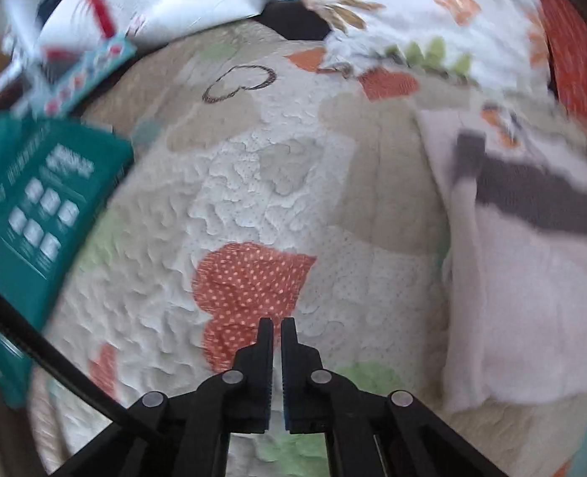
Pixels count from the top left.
At what distance from the camera does the spot at (265, 46) appear? No need to be exact.
Answer:
Approximately 396 millimetres
Kindly provide the distance between the spot at (140, 349) and the spot at (378, 320). No need to be exact.
Answer:
Approximately 161 millimetres
How far is the spot at (425, 121) located from the spot at (246, 175)? No need to be exact.
Answer:
Approximately 189 millimetres
Is the spot at (246, 175) farther from the camera than the spot at (140, 349), or is it the other way around?
Answer:
The spot at (246, 175)
